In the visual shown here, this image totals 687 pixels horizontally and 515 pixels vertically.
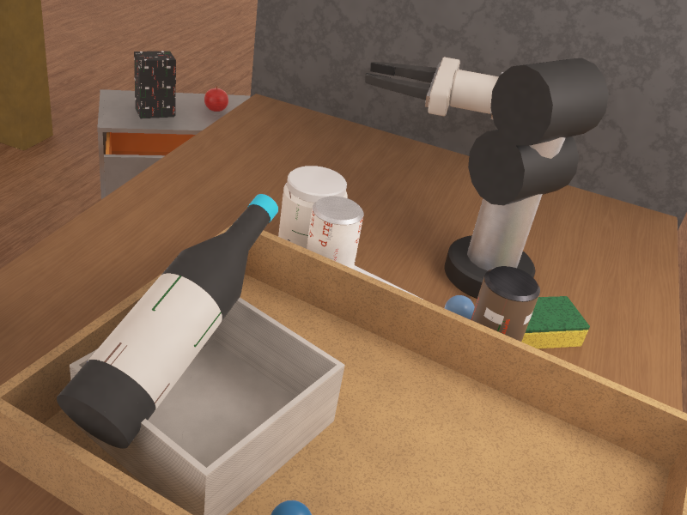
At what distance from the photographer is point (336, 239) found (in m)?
0.911

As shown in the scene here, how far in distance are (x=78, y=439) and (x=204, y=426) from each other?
12.3 centimetres

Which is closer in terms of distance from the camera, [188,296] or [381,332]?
[188,296]

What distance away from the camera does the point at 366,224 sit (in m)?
1.137

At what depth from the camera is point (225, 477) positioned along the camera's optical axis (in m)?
0.637

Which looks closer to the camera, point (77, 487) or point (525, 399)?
point (77, 487)

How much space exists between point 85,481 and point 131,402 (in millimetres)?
77

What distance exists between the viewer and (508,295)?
2.701 feet

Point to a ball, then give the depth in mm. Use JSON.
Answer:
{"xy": [460, 305], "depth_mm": 935}

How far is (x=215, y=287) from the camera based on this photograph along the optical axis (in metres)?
0.706

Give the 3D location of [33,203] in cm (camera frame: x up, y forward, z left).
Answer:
(19.9, 269.8, 115.3)

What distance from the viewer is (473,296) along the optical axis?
1.012 metres

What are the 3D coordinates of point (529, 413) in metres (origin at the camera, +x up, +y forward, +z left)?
(-0.180, 0.841, -0.215)

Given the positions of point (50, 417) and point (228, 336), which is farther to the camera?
point (228, 336)

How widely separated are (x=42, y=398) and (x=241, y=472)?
0.713 ft

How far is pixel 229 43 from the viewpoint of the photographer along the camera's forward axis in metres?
4.408

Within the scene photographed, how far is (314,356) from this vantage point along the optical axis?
0.756 m

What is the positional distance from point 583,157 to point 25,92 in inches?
93.41
